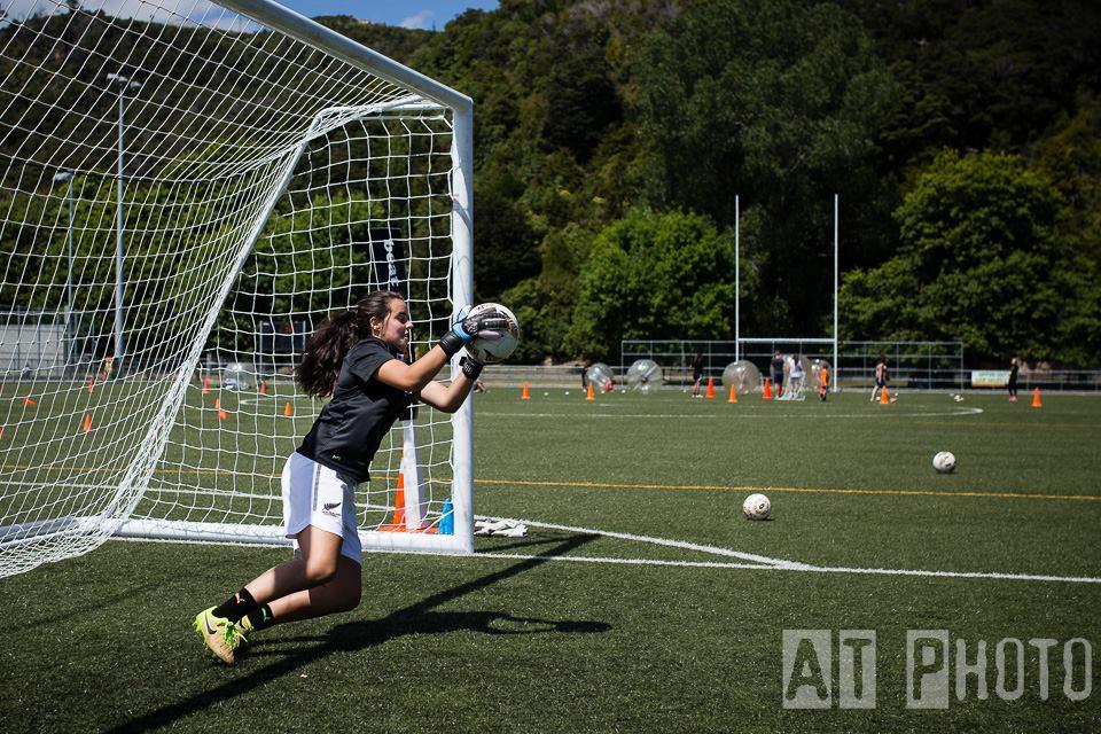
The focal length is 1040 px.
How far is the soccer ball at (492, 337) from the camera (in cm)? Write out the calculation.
Endpoints: (492, 302), (492, 363)
True span ≈ 30.2 cm
Span in the image = 363 - 302 = 61 px
Depth = focal length · true span / span in the image = 1040 · 30.2 / 61 = 514.9 cm
